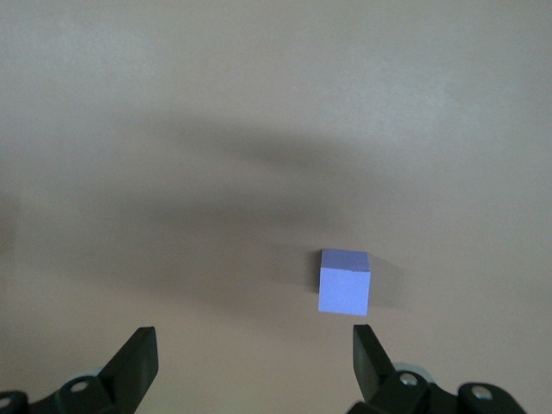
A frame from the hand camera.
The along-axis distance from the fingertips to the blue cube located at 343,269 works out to 23.3 cm.
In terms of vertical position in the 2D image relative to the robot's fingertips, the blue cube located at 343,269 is further up.
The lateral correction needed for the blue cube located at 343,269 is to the right.
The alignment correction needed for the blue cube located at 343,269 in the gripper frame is 9.2 cm right and 4.1 cm down.
